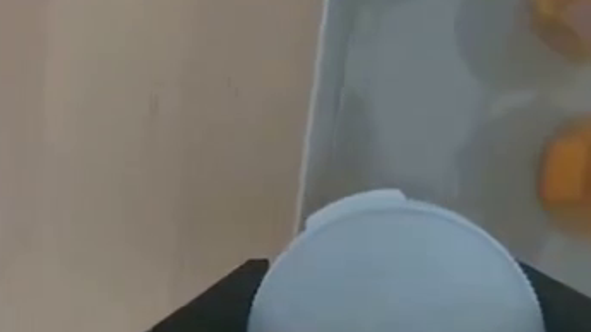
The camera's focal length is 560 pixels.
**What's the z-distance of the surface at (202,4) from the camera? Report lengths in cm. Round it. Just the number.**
17

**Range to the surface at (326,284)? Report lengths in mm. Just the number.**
82

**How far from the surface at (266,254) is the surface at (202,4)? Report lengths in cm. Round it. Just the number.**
8

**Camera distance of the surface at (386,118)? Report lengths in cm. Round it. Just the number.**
17

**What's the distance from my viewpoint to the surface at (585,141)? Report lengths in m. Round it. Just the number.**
0.14

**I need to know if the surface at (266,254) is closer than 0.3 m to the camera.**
yes

